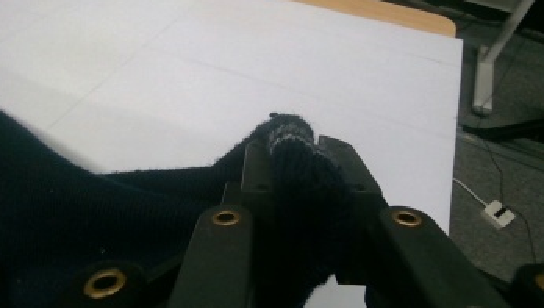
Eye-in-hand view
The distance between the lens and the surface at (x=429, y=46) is 13.7 inches.
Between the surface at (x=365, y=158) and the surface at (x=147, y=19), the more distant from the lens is the surface at (x=147, y=19).
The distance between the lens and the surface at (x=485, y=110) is 51.3 inches.
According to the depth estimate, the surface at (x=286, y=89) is 11.4 inches from the camera.
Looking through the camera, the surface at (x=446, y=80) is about 12.4 inches away.
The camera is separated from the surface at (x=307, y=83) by 11.7 inches.
